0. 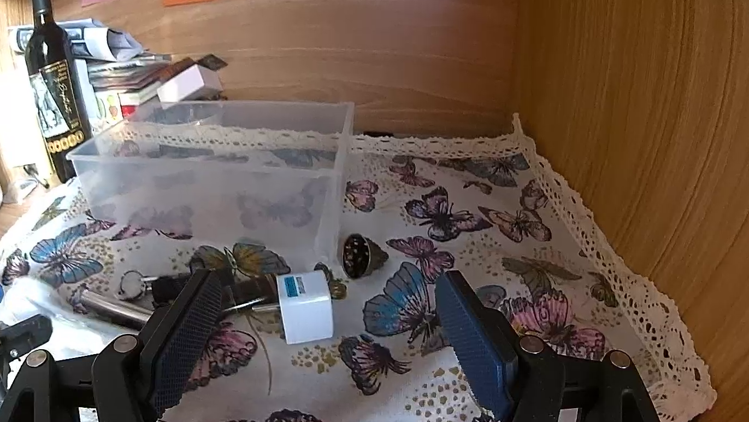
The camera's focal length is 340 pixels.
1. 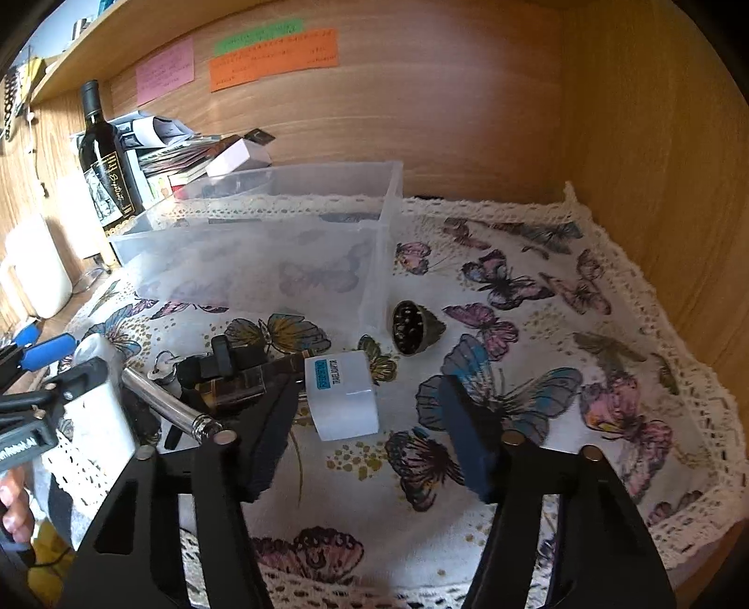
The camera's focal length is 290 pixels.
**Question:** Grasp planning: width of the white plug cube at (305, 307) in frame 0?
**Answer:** 2.9 centimeters, roughly.

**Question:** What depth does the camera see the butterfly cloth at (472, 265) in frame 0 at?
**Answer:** Depth: 24.0 centimeters.

